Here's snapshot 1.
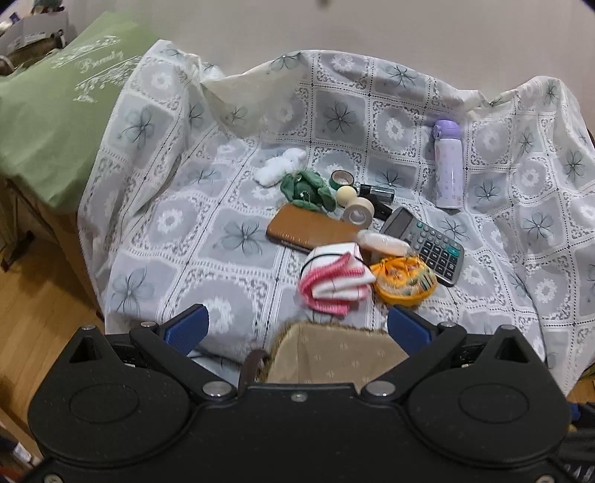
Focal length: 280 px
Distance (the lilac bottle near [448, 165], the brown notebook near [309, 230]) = 34.0 cm
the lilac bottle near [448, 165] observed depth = 49.6 cm
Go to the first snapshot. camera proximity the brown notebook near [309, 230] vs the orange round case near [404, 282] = The orange round case
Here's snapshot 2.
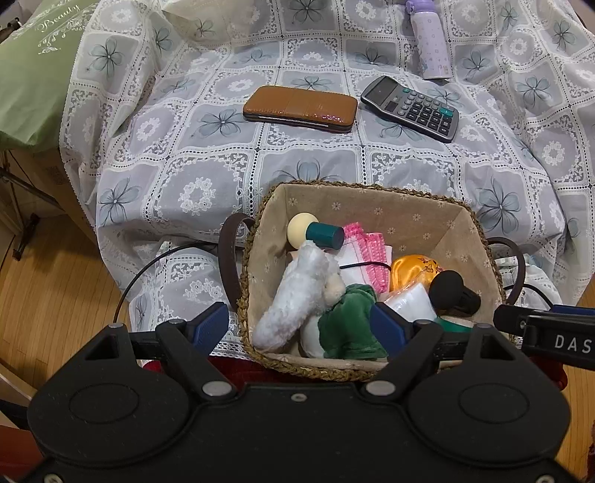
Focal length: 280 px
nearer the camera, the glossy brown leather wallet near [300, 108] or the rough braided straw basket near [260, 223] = The rough braided straw basket
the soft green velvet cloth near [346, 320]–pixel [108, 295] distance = 95.4 cm
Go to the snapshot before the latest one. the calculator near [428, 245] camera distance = 41.5 cm
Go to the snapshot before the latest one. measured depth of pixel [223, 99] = 52.2 cm
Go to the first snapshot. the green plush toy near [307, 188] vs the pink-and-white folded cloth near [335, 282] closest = The pink-and-white folded cloth
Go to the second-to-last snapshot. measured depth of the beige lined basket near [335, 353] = 29.9 cm
